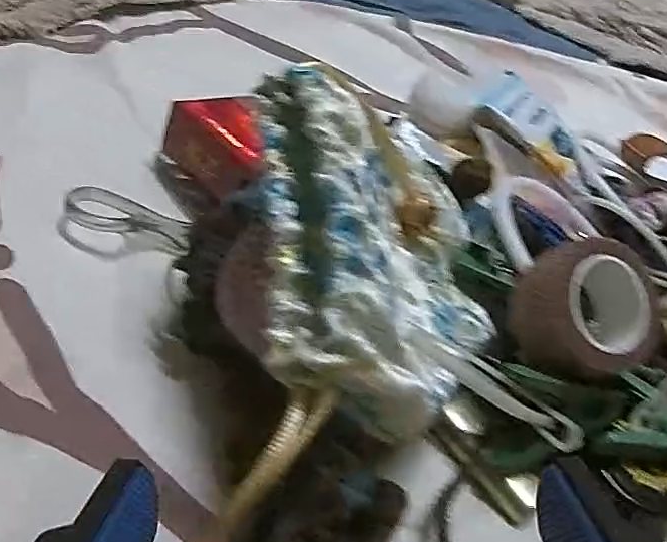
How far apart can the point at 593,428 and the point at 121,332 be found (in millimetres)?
145

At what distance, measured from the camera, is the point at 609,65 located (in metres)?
0.466

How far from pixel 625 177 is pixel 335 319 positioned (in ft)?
0.741

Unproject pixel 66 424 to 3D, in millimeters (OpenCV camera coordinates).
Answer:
(-69, 39, 145)

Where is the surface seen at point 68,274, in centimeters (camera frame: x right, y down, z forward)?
(-8.3, 0.0, 18.1)

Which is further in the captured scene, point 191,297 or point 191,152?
point 191,152

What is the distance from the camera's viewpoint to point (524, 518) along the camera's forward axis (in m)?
0.166

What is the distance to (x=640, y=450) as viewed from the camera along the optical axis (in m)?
0.170

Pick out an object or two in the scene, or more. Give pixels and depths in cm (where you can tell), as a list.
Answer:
- brown tape roll (590, 306): 16.9 cm
- gold cord (277, 451)
- blue-white crocheted pouch (359, 261): 12.1 cm
- red box (214, 136): 21.8 cm

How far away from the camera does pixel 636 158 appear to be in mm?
287

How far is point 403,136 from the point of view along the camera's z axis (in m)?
0.229

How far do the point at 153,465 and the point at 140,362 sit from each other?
0.033m

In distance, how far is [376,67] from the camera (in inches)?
13.73

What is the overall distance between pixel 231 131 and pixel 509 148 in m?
0.122

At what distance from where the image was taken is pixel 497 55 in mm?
395

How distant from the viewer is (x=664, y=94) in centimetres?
40.7

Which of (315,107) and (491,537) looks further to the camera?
(491,537)

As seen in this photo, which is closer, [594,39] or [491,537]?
[491,537]
